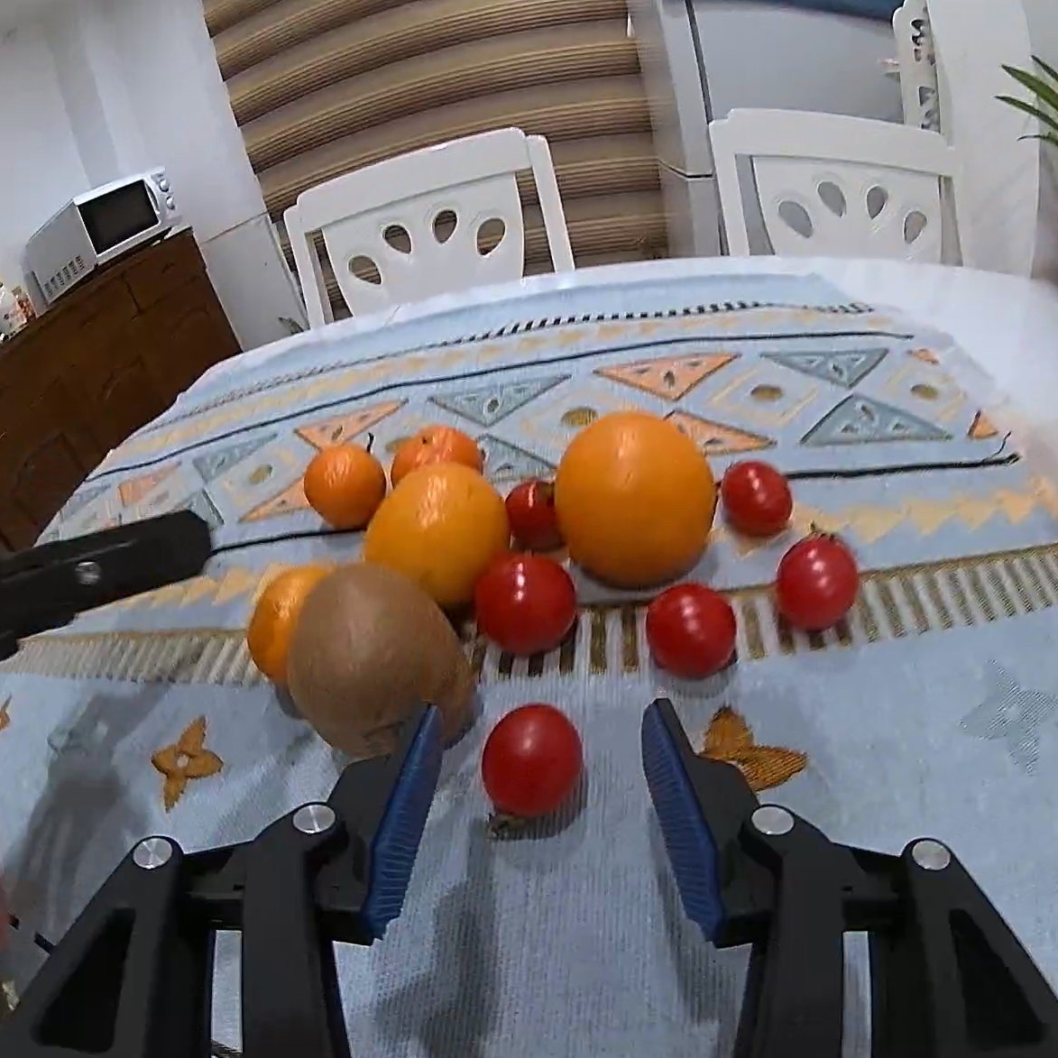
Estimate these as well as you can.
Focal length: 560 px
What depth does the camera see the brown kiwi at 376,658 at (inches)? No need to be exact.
Estimated at 5 inches.
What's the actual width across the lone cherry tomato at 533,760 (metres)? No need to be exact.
I'd say 0.03 metres.
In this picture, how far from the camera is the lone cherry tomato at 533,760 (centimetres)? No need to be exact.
Its depth is about 14 centimetres.
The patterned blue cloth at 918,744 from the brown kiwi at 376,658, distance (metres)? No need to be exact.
roughly 0.16 metres
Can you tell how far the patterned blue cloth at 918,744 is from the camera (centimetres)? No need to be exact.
Depth: 13 centimetres.
